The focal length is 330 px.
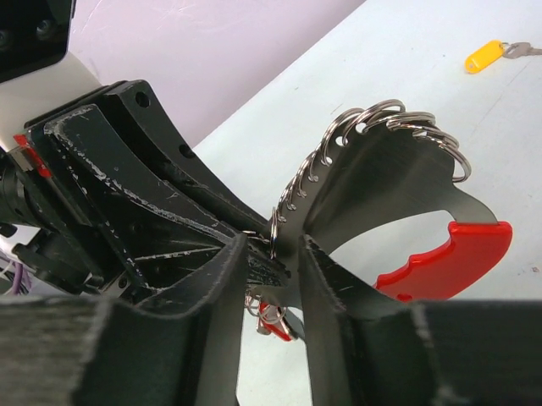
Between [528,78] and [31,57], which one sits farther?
[528,78]

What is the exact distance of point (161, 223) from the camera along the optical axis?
0.163 m

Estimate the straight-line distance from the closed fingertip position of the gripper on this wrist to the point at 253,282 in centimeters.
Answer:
3.0

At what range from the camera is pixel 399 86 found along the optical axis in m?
0.453

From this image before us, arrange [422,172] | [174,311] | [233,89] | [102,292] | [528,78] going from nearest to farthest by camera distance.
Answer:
[174,311] → [422,172] → [102,292] → [528,78] → [233,89]

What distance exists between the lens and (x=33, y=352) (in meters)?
0.032

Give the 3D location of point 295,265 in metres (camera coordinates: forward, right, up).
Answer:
(0.157, 0.010, -0.028)

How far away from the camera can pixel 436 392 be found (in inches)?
1.17

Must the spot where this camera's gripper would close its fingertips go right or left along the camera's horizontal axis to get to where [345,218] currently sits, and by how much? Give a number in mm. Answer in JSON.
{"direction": "right", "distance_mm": 29}

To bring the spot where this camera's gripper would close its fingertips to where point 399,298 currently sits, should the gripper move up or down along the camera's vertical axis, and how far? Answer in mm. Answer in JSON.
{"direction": "down", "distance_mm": 26}

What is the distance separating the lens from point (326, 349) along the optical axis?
0.066 meters

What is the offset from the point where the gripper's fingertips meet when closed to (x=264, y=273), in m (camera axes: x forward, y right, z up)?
(0.011, -0.004, -0.016)

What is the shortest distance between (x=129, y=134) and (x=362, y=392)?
155 mm

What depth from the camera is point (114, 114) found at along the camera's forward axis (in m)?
0.159

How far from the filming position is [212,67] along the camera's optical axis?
673mm

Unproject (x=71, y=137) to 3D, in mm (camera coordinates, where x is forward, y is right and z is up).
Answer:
(132, -82, 27)

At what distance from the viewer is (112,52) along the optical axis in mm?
588

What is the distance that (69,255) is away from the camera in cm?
37.0

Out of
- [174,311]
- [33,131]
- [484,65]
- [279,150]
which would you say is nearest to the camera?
[174,311]

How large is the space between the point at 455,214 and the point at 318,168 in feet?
0.164

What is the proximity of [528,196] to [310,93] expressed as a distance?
38.1 centimetres

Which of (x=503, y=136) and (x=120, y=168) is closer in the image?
(x=120, y=168)

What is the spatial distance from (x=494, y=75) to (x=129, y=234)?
418mm

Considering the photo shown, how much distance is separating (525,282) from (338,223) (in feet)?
0.623

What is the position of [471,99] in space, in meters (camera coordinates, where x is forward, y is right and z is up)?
(0.369, 0.221, 0.119)

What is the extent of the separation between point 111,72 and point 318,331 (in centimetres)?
66.6

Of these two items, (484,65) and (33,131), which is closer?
(33,131)
